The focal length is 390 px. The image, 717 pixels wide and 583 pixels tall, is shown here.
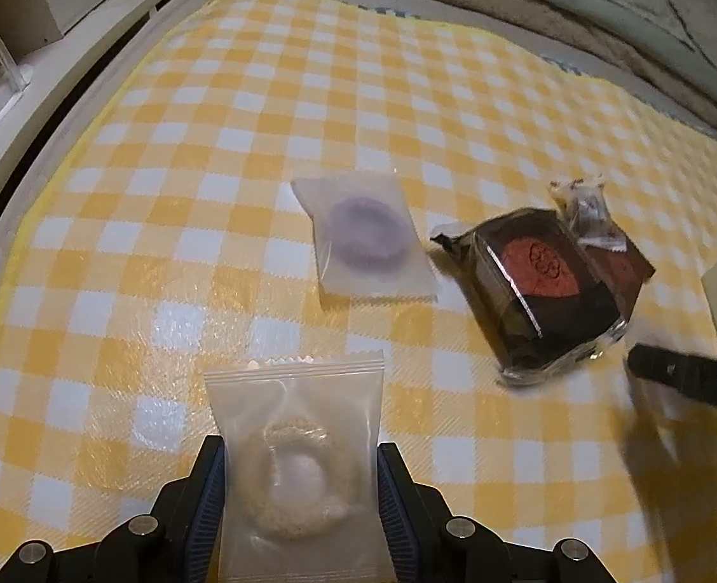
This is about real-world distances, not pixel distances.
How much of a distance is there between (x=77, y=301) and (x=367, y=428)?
0.402 ft

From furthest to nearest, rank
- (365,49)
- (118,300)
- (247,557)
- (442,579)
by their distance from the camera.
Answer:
(365,49) > (118,300) > (247,557) > (442,579)

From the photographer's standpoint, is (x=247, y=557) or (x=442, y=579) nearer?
(x=442, y=579)

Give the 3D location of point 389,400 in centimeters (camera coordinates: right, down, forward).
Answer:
(1.2, 4.0, 14.7)

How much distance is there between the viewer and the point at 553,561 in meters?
0.061

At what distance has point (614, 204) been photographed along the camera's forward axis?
0.254 meters

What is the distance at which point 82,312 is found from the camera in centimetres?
13.2

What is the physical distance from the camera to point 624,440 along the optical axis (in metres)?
0.162

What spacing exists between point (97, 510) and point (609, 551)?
0.720 feet

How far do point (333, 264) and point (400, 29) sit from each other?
0.282 metres

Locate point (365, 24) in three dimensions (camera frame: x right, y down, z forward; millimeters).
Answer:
(17, -242, 307)

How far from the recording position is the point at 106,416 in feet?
0.386

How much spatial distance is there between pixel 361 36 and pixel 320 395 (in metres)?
0.302

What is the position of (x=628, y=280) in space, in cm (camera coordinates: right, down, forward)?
(16.9, -1.4, 20.9)

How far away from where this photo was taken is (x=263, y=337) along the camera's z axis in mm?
147

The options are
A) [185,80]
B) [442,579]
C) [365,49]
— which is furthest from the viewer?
[365,49]

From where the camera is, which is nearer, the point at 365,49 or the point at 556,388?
the point at 556,388

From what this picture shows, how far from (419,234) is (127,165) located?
14.9 cm

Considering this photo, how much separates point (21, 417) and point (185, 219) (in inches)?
4.30

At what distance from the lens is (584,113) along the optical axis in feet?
1.025

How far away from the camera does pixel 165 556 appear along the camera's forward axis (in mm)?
58

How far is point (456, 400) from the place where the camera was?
15.3cm
